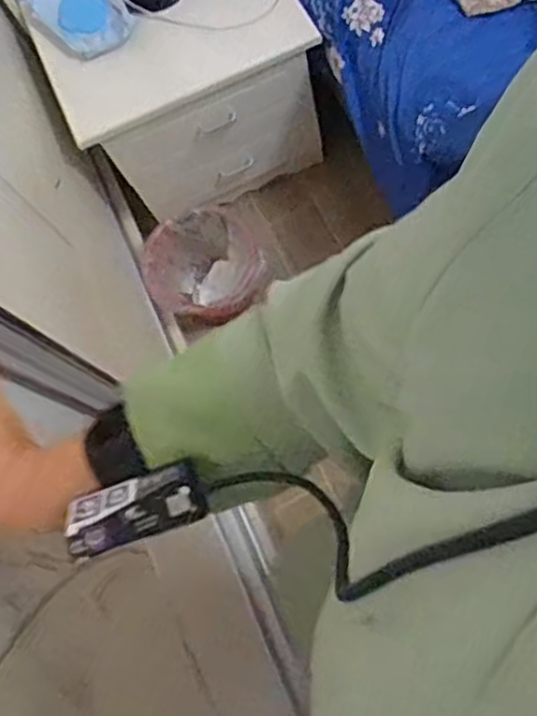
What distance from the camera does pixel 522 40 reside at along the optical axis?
108.4cm

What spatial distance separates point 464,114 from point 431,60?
0.151 metres

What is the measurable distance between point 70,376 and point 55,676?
28.2 centimetres

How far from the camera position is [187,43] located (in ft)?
4.233

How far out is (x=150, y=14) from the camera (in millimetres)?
1245

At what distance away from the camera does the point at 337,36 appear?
1.203 meters

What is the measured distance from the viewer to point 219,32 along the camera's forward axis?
1272 millimetres

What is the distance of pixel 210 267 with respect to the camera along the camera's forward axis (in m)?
1.616

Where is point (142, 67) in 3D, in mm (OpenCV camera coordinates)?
(-249, -569, 1369)

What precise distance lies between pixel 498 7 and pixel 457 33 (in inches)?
3.48

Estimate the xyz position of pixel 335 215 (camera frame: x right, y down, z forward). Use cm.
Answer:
(15.7, -34.0, 167.7)

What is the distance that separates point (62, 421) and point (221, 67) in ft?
2.611

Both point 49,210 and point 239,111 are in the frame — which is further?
point 239,111

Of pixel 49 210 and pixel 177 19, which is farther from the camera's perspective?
pixel 177 19

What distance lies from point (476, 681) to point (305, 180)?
4.836ft

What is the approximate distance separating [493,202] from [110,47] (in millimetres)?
1221

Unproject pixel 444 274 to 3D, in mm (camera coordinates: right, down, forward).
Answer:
(51, -24, 206)

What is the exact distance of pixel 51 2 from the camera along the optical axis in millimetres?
1326

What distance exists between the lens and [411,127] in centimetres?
112.7

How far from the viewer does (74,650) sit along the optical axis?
0.605 meters
